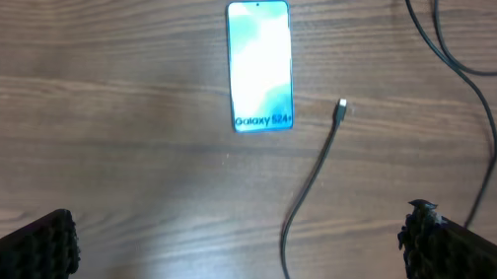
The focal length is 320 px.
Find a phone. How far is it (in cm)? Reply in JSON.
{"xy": [258, 64], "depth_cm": 38.8}
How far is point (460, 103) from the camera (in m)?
0.423
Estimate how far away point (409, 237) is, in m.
0.092
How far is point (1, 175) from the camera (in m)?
0.381
